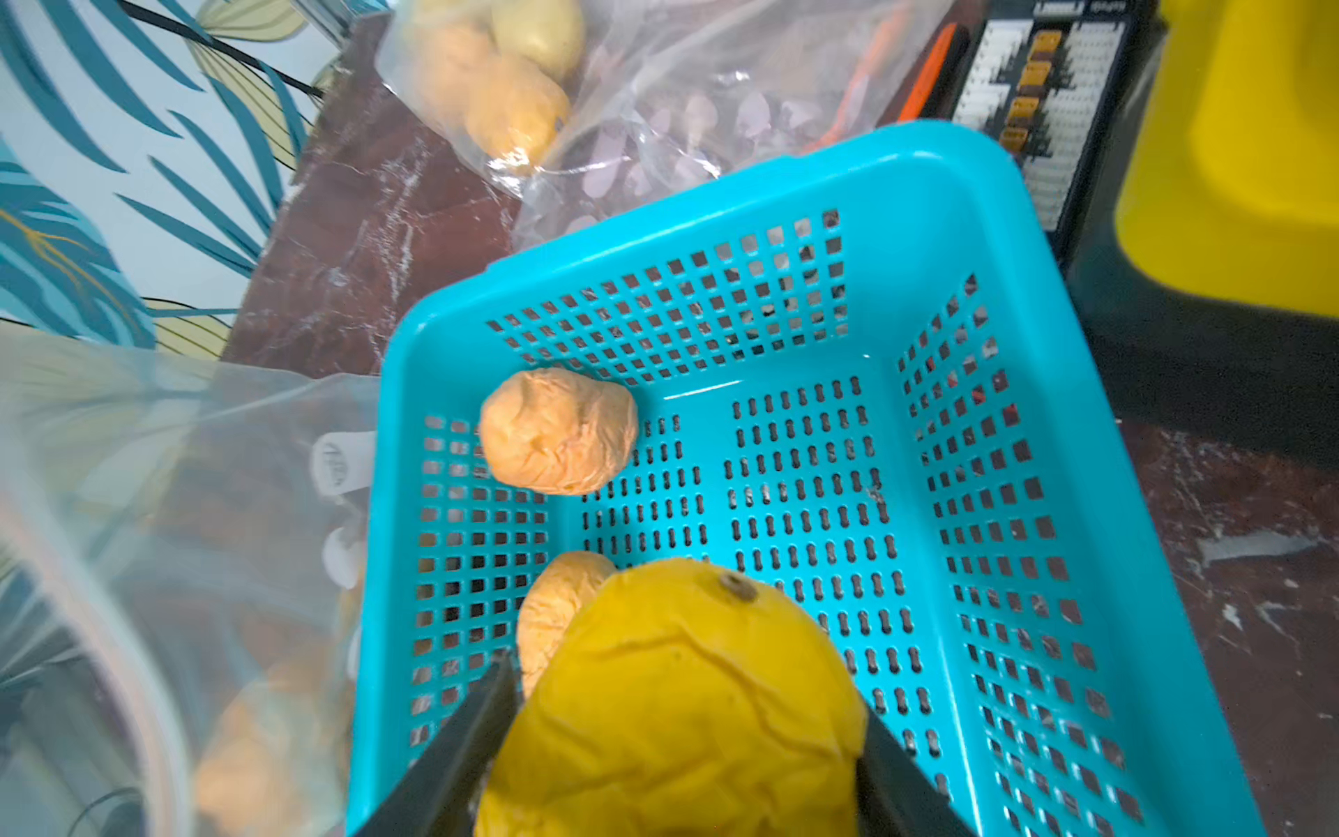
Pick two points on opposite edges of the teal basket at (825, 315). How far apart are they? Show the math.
Physical size ≈ 26.6 cm
Opposite edges: (375, 474), (1134, 480)
Apparent size = √((1134 - 375)² + (480 - 474)²) = 759 px
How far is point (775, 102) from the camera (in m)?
0.291
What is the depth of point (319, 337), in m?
0.429
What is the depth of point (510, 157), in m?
0.329
